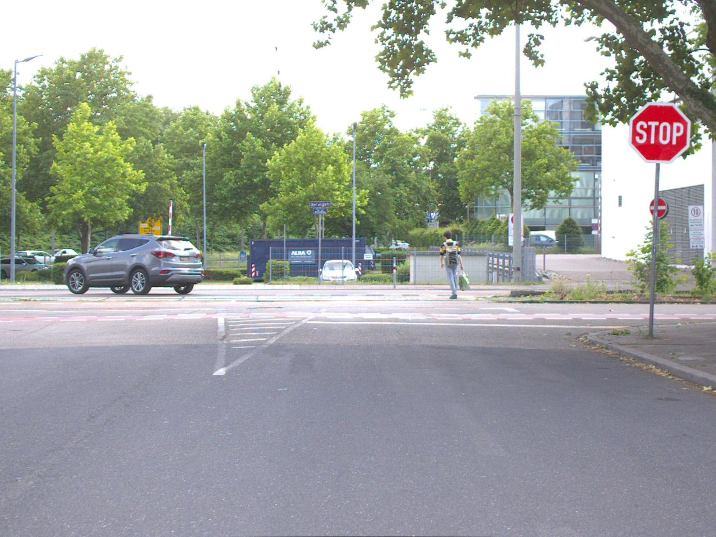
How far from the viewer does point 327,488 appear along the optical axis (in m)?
9.16

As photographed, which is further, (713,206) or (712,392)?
(713,206)

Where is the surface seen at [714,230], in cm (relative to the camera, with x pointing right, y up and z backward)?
(1423, 152, -6121)

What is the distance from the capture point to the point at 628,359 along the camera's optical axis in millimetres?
20440

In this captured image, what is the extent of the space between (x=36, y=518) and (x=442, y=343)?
1415 centimetres

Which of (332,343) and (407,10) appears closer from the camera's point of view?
(332,343)

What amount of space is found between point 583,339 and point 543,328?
254 cm

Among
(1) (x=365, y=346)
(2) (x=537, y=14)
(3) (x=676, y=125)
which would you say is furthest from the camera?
(2) (x=537, y=14)

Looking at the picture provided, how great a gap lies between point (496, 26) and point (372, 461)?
20156 millimetres

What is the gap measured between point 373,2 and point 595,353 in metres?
7.89

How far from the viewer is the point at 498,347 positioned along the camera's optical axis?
70.7ft

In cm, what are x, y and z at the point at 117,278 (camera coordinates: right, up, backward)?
(-697, -27, -4438)

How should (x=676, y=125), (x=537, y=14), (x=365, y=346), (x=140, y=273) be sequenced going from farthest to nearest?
1. (x=140, y=273)
2. (x=537, y=14)
3. (x=676, y=125)
4. (x=365, y=346)

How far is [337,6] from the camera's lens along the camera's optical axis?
28583 mm

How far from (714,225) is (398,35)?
114 feet

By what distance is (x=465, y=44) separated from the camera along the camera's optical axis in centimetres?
2851

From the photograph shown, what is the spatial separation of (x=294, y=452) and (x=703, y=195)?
184ft

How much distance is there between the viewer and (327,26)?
28711mm

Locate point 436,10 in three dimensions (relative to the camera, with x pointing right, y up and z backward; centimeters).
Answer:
(147, 477, -2849)

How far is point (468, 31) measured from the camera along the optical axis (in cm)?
2817

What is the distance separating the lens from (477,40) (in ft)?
92.6

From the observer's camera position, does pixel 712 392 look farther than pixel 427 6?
No

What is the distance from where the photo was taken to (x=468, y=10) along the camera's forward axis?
27711 millimetres
